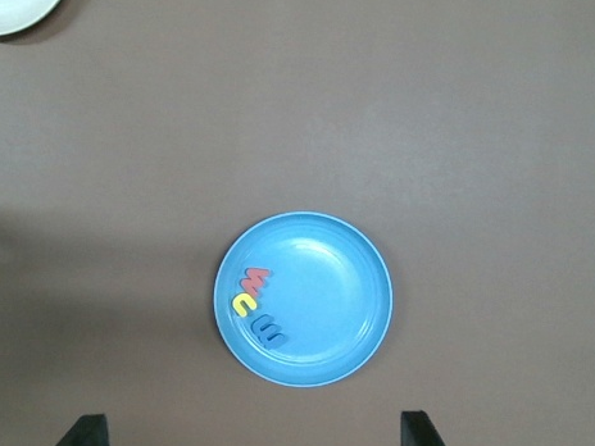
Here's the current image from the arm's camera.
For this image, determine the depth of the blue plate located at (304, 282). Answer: 56.6 cm from the camera.
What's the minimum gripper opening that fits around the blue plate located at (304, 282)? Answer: Looks like 19.7 cm.
